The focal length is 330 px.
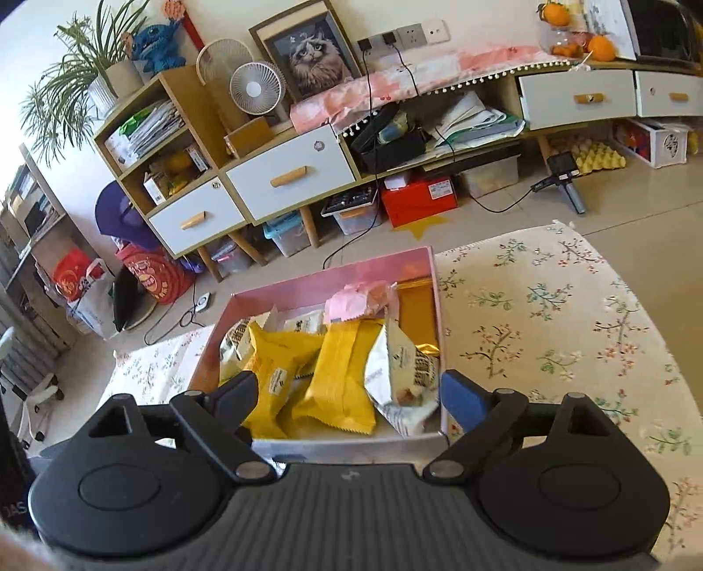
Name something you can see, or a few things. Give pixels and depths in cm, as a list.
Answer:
- gold bar (418, 312): 30.6 cm

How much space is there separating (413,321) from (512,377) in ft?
0.35

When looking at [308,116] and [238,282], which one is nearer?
[308,116]

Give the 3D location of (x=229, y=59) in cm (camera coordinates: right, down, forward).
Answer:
(-40.9, -82.3, 84.5)

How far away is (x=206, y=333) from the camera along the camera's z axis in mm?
449

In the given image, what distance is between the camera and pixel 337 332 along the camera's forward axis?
28.3cm

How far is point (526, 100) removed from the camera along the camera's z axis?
2.267 ft

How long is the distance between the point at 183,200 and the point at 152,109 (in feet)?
1.13

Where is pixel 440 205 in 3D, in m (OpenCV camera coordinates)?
(0.292, -0.298, 0.981)

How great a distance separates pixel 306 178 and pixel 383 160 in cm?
23.9

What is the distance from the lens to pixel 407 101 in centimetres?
79.6

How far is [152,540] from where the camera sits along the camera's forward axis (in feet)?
0.11

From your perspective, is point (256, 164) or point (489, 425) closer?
point (489, 425)

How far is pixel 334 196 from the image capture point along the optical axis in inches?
41.22

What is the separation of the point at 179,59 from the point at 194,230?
654mm

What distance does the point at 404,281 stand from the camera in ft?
1.14

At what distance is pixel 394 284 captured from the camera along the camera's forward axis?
0.35 meters

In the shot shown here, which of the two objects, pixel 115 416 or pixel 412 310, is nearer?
pixel 115 416
